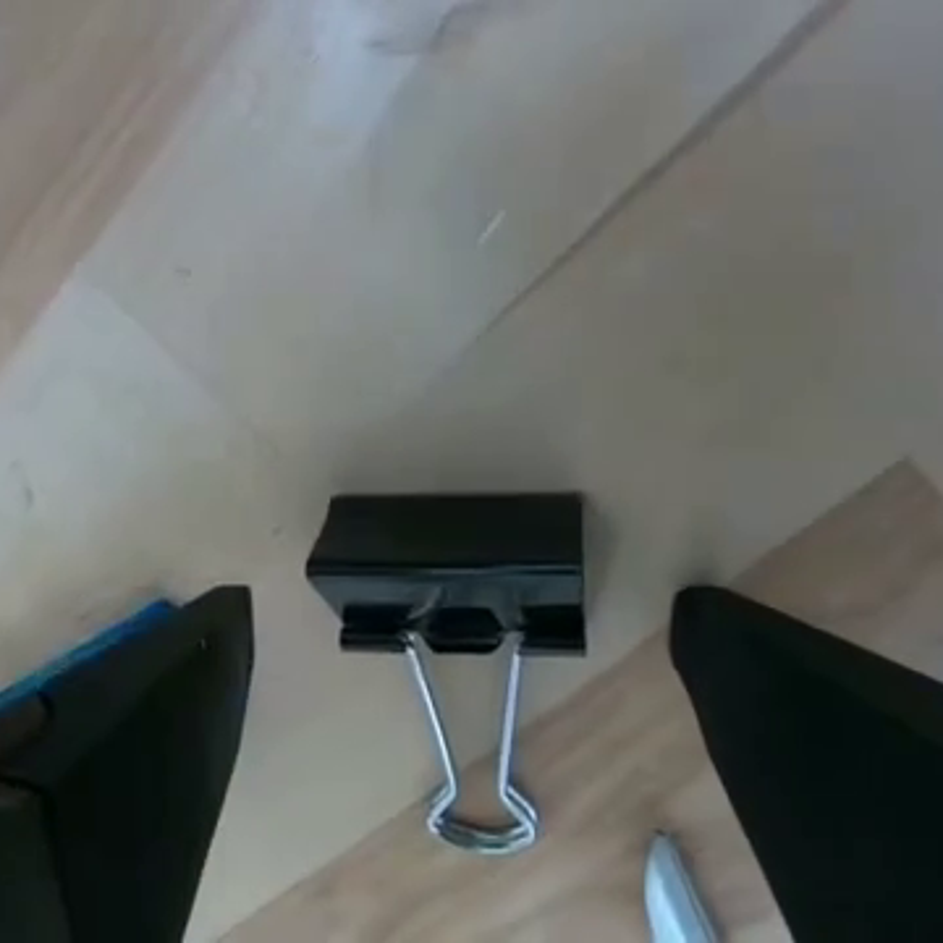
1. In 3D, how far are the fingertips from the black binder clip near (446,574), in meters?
0.022 m
